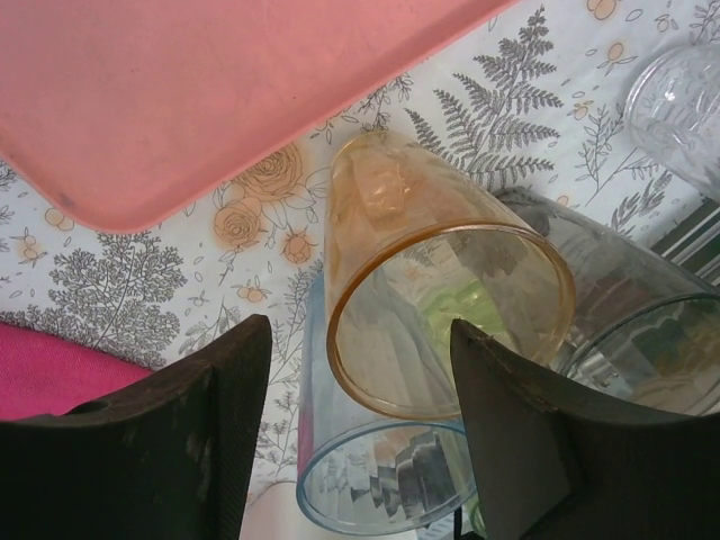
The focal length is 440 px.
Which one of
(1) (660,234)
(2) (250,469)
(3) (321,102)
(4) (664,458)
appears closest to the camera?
(4) (664,458)

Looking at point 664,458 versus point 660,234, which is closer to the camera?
point 664,458

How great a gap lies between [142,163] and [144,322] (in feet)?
0.367

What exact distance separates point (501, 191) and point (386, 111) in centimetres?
9.0

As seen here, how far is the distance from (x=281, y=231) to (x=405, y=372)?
130 millimetres

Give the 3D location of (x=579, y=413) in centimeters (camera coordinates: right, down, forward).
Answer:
(3.5, 2.2, 6.9)

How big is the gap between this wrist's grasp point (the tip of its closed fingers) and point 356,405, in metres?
0.043

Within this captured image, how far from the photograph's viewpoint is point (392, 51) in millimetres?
220

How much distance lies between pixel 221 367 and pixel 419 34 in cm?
19.3

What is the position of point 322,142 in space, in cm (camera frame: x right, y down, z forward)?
(-1.8, -7.1, 24.3)

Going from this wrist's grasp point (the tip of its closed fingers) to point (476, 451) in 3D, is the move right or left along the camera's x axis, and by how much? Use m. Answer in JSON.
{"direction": "right", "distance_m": 0.030}

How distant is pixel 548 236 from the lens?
0.210 meters

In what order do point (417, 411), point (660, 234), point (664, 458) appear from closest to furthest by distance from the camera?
point (664, 458) → point (417, 411) → point (660, 234)

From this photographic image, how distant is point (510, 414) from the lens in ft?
0.293

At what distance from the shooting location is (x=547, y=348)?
163 mm

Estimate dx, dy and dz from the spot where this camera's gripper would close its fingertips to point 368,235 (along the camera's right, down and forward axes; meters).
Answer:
(0.003, -0.030, -0.013)

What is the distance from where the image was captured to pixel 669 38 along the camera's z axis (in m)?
0.239

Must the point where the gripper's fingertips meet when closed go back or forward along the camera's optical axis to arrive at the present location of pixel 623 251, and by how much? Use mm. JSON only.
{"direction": "forward", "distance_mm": 33}

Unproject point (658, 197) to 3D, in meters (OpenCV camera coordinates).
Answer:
(0.205, -0.050, 0.295)

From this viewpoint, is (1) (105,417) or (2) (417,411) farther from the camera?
(2) (417,411)

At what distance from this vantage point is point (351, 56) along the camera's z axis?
0.717ft

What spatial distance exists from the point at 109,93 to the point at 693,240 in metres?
0.389

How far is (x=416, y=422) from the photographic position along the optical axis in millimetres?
164

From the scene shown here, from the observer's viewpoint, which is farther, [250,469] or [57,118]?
[57,118]

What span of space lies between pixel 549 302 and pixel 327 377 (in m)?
0.099

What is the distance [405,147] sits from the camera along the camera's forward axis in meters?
0.206

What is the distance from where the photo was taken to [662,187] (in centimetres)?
29.1
